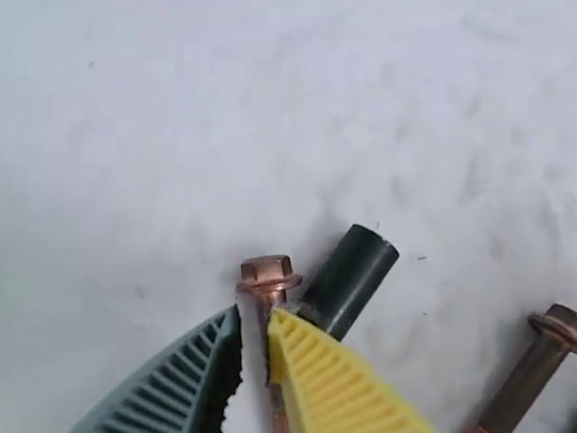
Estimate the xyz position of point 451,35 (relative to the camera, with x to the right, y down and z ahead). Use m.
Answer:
(0.057, -0.063, 0.173)

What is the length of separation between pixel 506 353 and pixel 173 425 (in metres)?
0.123

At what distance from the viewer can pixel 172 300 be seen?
15.6cm

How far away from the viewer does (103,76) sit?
162mm

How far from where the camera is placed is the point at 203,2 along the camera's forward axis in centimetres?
16.7

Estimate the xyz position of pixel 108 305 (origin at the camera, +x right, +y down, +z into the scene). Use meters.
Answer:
(-0.059, 0.029, 0.154)

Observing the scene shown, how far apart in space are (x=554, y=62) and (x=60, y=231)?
179 mm

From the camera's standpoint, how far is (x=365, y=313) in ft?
0.531

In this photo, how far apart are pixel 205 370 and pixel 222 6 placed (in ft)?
0.406

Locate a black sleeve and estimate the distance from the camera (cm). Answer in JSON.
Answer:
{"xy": [352, 279], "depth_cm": 14.6}

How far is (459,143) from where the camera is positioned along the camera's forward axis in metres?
0.170

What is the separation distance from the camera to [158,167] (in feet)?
0.526

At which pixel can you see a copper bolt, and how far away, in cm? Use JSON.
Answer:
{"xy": [268, 276], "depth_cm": 14.6}

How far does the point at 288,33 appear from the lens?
16.8 centimetres

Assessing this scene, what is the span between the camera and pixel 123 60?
0.533 feet

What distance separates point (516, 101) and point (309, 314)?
0.342 ft
